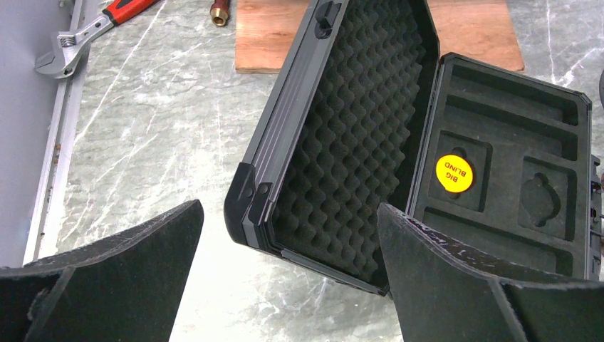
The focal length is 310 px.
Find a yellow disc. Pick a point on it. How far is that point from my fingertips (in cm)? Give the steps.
Where the fingertips would meet: pixel (288, 209), depth: about 14.9 cm
Yellow disc: pixel (454, 170), depth: about 38.2 cm
Ahead = object depth - fingertip depth = 38.2 - 14.9 = 23.3 cm
Right of the fingertips: about 19.7 cm
Down from the fingertips: about -2.0 cm
Total distance = sqrt(ahead^2 + right^2 + down^2) = sqrt(23.3^2 + 19.7^2 + (-2.0)^2) = 30.6 cm
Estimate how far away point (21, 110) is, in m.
0.40
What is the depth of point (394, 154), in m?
0.35
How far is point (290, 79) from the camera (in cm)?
21.2
